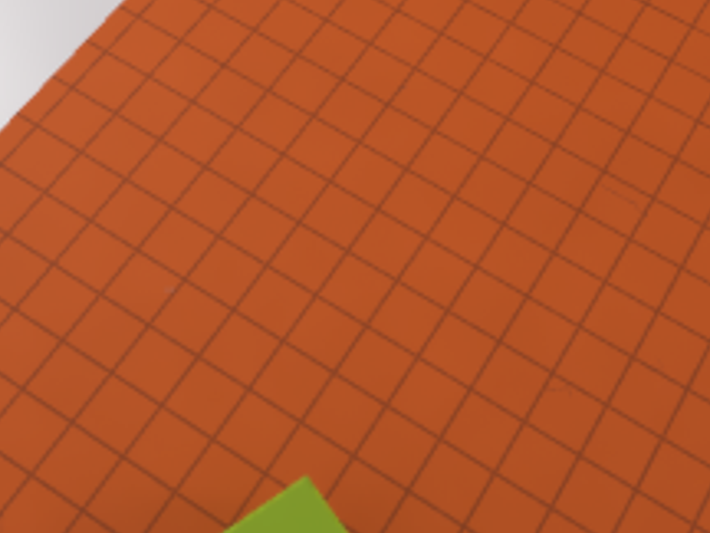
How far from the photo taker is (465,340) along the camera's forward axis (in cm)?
17.0

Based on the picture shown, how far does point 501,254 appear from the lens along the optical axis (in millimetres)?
181

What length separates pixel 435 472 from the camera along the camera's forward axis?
0.156 metres

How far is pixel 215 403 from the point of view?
0.158 meters

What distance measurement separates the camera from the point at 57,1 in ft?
0.673
